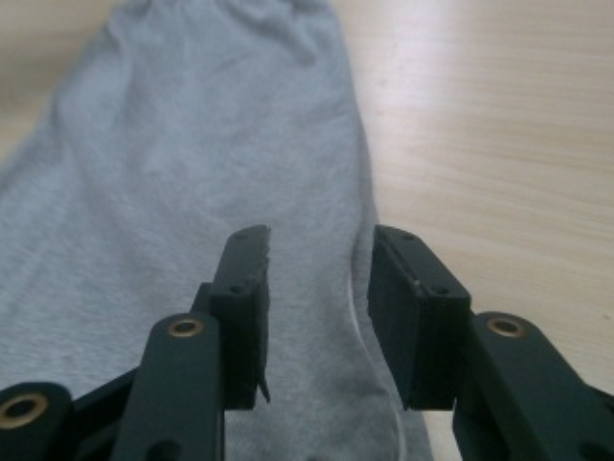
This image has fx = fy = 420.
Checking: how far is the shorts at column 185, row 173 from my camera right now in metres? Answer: 0.241 m
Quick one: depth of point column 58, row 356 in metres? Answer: 0.172 m
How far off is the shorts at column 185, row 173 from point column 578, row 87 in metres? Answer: 0.250 m
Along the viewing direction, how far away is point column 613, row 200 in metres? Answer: 0.211 m
